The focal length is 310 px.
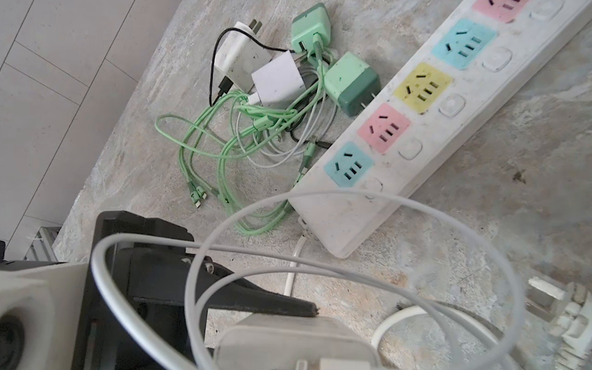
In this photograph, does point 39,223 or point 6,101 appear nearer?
point 6,101

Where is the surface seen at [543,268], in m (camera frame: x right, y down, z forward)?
(0.172, 0.056, 0.232)

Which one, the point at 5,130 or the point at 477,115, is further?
the point at 5,130

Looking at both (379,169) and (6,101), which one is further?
(6,101)

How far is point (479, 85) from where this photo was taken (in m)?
0.265

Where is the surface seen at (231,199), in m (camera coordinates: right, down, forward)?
(-0.080, 0.019, 0.379)

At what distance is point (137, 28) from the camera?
0.620 m

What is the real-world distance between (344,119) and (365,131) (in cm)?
5.6

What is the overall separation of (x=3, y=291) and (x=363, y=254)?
0.262 metres

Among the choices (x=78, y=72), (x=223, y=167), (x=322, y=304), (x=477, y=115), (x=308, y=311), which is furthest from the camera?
(x=78, y=72)

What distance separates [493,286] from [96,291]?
0.261 metres

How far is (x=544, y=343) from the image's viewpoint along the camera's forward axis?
217mm

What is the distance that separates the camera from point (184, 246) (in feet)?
0.544

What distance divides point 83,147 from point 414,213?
645mm

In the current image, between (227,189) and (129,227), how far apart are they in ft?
0.770

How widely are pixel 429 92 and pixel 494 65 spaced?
0.045 m

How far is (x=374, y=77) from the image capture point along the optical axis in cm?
32.0

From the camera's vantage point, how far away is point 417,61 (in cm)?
29.8

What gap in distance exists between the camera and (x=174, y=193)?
44.4cm

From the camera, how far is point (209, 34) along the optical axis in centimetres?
52.2

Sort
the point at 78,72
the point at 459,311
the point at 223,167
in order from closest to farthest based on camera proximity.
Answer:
the point at 459,311 → the point at 223,167 → the point at 78,72

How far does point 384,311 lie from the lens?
26.6 centimetres

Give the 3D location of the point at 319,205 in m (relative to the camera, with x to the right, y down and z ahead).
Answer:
(0.020, 0.020, 0.293)
